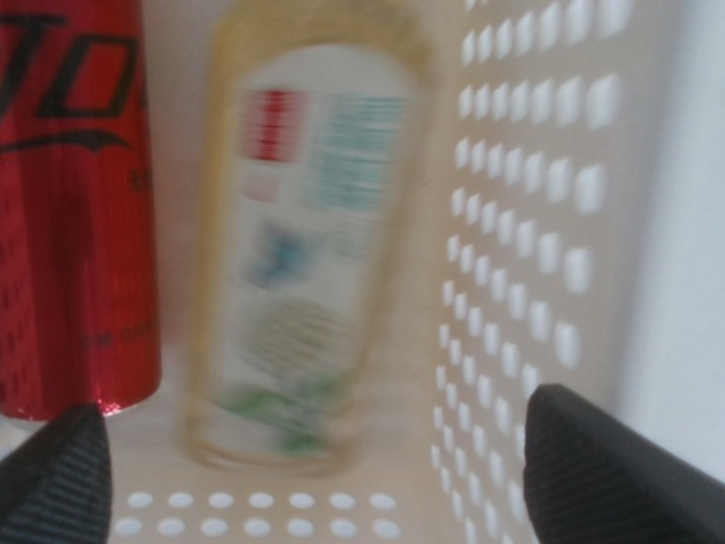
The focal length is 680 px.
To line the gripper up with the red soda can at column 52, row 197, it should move 7.4 cm left and 1.9 cm up.
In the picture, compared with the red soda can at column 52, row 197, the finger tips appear lower.
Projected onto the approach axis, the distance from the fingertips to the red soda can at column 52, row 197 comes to 8.8 cm.
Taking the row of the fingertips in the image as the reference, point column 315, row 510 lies below it.
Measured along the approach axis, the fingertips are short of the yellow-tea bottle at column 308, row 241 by 10.2 cm.
